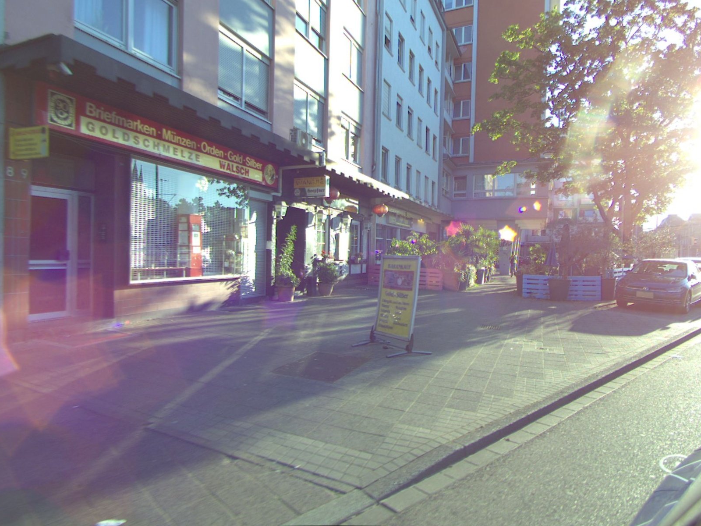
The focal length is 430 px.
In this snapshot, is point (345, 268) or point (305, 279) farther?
point (345, 268)

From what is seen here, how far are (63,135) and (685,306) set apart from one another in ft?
49.7

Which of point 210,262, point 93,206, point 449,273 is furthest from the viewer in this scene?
point 449,273

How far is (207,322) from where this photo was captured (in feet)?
26.0

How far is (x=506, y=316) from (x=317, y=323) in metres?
4.86

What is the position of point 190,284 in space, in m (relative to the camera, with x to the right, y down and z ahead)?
(-3.35, 0.43, 8.97)

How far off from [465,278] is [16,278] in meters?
14.3

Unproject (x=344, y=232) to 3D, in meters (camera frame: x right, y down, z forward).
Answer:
(-0.23, -1.05, 15.60)

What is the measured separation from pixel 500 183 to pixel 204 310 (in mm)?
29514

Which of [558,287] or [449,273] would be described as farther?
[449,273]

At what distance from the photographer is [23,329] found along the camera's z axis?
598 centimetres

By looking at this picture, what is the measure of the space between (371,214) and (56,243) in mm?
12961

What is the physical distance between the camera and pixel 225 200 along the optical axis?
10.7 metres

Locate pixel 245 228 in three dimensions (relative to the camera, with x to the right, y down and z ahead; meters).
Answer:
(-2.59, -0.82, 10.60)

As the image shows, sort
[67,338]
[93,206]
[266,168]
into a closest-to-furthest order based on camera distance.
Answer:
[67,338] < [93,206] < [266,168]

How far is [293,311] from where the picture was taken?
9646 millimetres

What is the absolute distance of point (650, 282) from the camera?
12697 mm

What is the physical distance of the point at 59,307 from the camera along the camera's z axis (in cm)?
706

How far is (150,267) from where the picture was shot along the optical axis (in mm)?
8088

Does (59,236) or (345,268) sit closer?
(59,236)

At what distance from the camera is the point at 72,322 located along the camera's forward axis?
6.66m

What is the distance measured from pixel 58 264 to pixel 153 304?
5.56ft

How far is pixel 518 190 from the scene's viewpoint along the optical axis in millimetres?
32481
